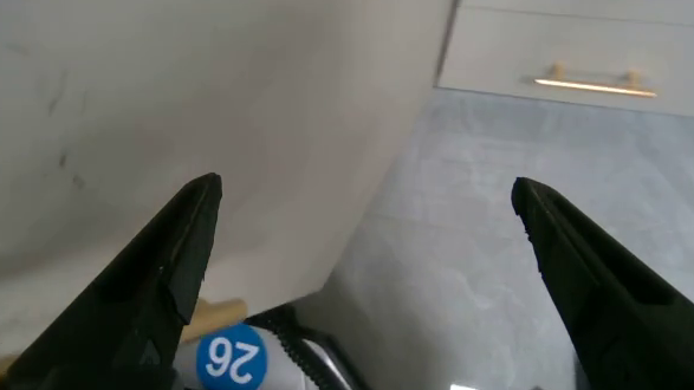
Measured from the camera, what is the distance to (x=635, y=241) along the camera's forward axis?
691 millimetres

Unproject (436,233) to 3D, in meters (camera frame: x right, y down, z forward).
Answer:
(0.172, 0.073, 0.743)

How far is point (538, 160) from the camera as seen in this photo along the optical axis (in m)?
0.726

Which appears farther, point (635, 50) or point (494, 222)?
point (494, 222)

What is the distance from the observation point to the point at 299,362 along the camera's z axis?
0.470m

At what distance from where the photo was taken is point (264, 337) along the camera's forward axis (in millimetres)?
508

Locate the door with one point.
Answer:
[202, 91]

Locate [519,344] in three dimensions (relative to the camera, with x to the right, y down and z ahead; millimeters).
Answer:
(307, 266, 688)

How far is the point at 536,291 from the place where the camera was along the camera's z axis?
0.700 m

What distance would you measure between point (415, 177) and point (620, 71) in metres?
0.365

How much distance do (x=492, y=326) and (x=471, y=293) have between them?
68 mm

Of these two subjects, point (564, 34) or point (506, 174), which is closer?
point (564, 34)

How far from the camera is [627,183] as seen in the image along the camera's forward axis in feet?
2.295

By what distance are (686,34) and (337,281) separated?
61.4 cm

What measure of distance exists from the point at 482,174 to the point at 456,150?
68mm

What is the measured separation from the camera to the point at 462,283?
718 mm

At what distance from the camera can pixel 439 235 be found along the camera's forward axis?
2.430 feet
